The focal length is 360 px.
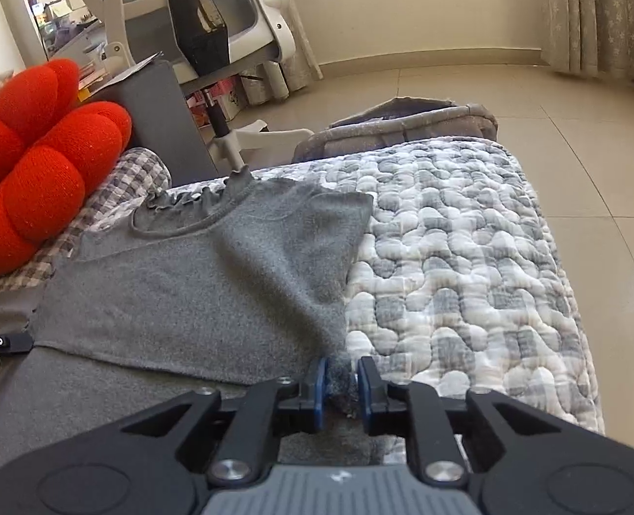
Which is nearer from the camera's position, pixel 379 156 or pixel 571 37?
pixel 379 156

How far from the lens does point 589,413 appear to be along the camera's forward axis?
0.430 feet

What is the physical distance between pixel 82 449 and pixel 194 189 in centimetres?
36.8

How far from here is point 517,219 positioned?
22.9 centimetres

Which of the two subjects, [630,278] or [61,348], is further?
[630,278]

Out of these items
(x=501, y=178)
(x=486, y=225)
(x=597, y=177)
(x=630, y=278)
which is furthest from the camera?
(x=597, y=177)

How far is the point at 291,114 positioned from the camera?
63.17 inches

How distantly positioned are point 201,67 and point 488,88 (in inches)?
48.28

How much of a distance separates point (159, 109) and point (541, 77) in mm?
1703

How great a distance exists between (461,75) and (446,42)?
0.910ft

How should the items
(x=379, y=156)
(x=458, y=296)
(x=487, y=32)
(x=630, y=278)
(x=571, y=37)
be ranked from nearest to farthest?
(x=458, y=296) < (x=379, y=156) < (x=630, y=278) < (x=571, y=37) < (x=487, y=32)

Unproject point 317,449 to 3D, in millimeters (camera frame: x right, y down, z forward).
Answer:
(-1, 78, 135)

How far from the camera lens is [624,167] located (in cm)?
79.7

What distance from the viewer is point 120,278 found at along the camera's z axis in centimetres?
28.8

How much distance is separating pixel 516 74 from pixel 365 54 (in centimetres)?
82.5

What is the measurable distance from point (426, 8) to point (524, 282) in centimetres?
193.1

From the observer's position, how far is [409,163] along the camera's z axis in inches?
11.64

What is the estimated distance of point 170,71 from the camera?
0.686 meters

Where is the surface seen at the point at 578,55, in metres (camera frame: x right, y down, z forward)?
(1.231, -1.006, 1.211)

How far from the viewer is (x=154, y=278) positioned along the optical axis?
0.898 feet

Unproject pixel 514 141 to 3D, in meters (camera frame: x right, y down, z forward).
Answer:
(0.635, -0.387, 1.021)

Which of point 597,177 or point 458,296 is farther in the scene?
point 597,177

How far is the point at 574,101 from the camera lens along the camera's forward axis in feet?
3.788
